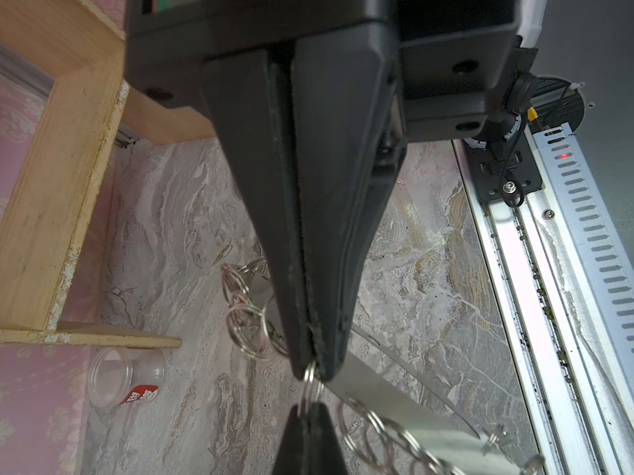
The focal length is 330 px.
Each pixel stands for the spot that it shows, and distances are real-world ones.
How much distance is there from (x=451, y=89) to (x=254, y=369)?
46.9cm

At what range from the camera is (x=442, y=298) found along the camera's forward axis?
0.415 m

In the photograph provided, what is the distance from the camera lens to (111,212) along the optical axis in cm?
74.2

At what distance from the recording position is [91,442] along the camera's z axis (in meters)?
0.580

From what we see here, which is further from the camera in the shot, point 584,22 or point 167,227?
point 167,227

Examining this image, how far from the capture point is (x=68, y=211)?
0.419 meters

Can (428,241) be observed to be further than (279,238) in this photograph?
Yes

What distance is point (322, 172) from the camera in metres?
0.075

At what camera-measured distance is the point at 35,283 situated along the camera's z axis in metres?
0.403

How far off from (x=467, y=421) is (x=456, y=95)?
0.371 meters

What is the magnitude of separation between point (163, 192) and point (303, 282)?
69.0cm

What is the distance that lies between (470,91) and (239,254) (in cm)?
49.7

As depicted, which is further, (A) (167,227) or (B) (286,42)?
(A) (167,227)

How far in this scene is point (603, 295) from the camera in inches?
13.86

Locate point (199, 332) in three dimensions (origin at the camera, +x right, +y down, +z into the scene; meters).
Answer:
(-0.198, 0.148, 0.551)

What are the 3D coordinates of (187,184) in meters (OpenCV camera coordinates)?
(-0.263, -0.101, 0.661)

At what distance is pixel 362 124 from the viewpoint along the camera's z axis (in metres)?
0.070

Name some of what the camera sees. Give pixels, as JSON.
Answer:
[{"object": "keyring", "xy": [308, 384]}]
